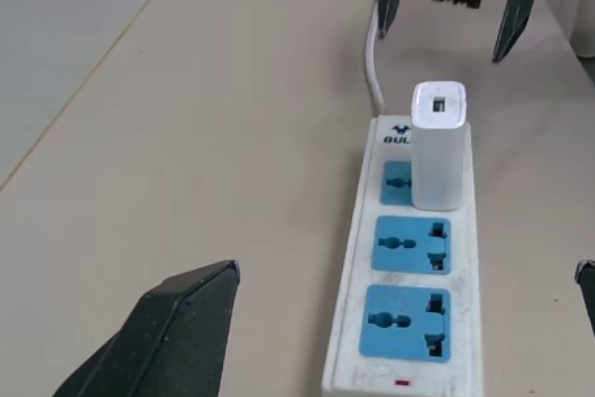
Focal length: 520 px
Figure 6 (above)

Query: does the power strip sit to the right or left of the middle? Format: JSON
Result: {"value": "right"}
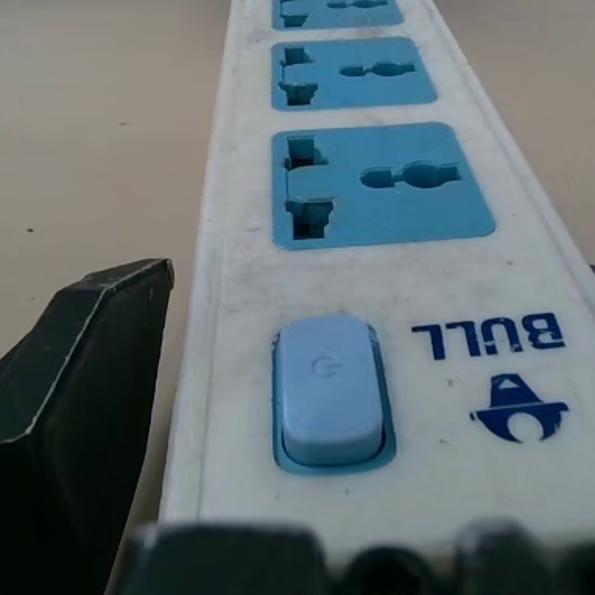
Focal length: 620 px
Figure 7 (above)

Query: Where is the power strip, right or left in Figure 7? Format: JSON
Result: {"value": "right"}
